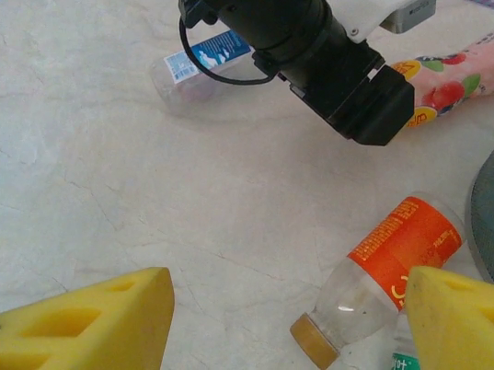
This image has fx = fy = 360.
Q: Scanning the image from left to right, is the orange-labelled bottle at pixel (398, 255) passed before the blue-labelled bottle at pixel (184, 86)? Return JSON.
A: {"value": "no"}
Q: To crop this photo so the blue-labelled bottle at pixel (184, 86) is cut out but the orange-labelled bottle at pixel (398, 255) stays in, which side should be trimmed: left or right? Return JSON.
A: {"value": "left"}
